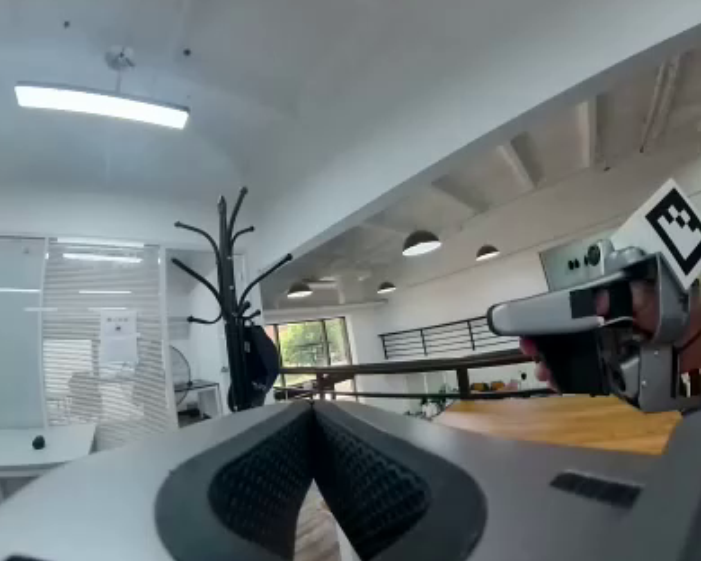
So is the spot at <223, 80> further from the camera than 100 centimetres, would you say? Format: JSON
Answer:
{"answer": true}
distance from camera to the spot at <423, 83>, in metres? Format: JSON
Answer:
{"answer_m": 1.666}
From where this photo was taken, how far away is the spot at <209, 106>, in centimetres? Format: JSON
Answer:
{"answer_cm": 221.0}
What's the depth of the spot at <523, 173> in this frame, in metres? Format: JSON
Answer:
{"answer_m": 5.223}
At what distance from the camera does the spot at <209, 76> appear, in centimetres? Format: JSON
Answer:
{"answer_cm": 192.2}
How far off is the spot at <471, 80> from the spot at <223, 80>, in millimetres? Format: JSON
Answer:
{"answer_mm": 2153}
